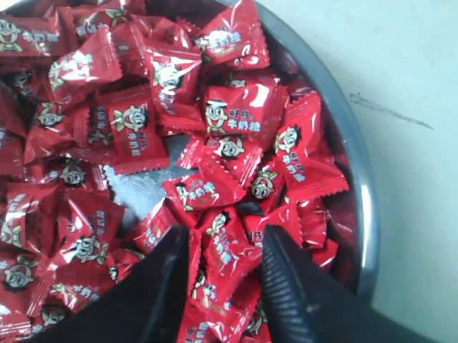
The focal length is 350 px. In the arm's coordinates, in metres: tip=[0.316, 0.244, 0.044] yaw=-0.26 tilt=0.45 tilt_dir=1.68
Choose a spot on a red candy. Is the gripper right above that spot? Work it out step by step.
Red candy: pixel (76, 74)
Going straight down, the gripper lands at: (239, 233)
Error right in the image ≈ -0.071 m
Error up in the image ≈ 0.070 m
Image right, in the arm's axes = (cos(yaw), sin(yaw)) = (cos(-0.26), sin(-0.26)) = (0.966, -0.257)
Image up, in the arm's axes = (-sin(yaw), cos(yaw)) = (0.257, 0.966)
Move = error right · image right + error up · image up = -0.071 · (0.966, -0.257) + 0.070 · (0.257, 0.966) = (-0.051, 0.086) m
New position = tip + move = (0.316, 0.244) + (-0.051, 0.086) = (0.265, 0.330) m
Length of the move = √((-0.051)² + 0.086²) = 0.100 m
Lined up (within 0.02 m)? 0.100 ≥ 0.02, so no
